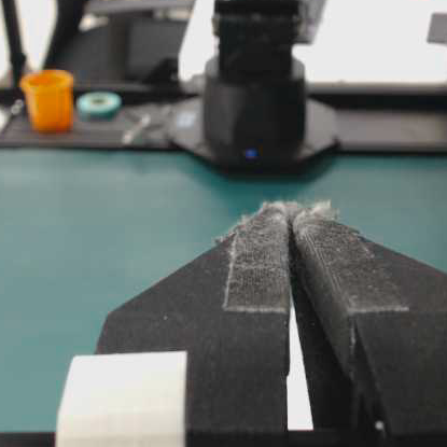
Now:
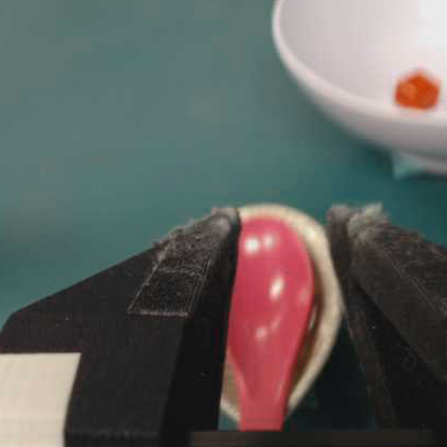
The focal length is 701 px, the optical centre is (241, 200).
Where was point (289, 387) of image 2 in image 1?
out of view
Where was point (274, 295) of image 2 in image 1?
out of view
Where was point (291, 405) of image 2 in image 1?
out of view
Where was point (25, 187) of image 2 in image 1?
out of view
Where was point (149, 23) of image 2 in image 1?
[85, 317]
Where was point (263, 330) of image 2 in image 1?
out of view
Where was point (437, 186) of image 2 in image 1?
out of view
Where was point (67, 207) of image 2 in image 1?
out of view
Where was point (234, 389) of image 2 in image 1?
out of view
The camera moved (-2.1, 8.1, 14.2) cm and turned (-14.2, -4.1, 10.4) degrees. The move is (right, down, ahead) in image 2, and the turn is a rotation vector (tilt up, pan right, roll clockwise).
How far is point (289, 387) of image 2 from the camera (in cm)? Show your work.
In image 1: out of view, so can't triangulate
Depth ≈ 22.0 cm
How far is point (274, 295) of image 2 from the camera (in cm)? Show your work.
In image 1: out of view, so can't triangulate
Depth ≈ 24.3 cm
